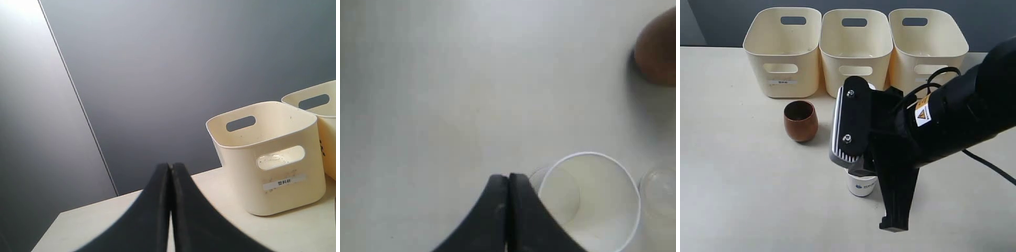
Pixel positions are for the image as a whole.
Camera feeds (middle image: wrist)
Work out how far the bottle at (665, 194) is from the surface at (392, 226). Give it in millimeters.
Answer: 262 millimeters.
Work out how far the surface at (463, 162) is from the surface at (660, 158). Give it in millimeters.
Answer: 201 millimeters.
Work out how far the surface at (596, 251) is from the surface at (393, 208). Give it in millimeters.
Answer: 169 millimeters.
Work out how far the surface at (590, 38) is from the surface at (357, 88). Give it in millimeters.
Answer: 237 millimeters.
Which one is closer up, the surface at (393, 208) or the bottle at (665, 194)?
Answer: The surface at (393, 208).
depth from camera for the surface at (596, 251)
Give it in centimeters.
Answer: 23.9 centimeters.
